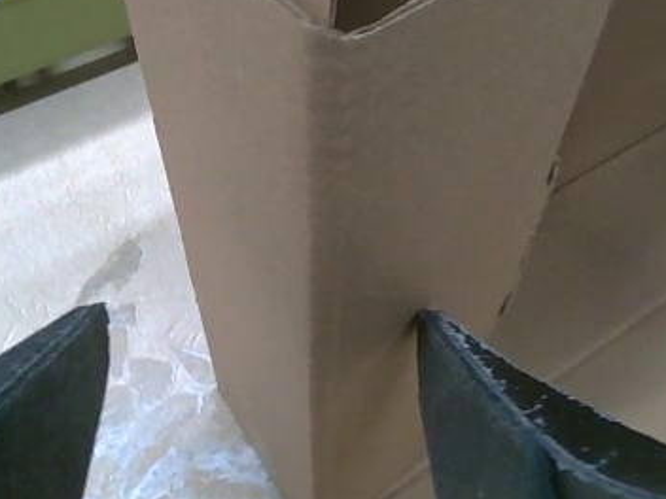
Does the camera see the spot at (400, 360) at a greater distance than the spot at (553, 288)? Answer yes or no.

no

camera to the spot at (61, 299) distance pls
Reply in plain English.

Depth: 0.264 m.

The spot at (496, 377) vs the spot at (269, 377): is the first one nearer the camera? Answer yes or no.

yes

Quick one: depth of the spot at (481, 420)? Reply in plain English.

Roughly 0.104 m.

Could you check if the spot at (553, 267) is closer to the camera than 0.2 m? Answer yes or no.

no

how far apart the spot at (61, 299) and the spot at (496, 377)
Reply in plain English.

I get 0.198 m.

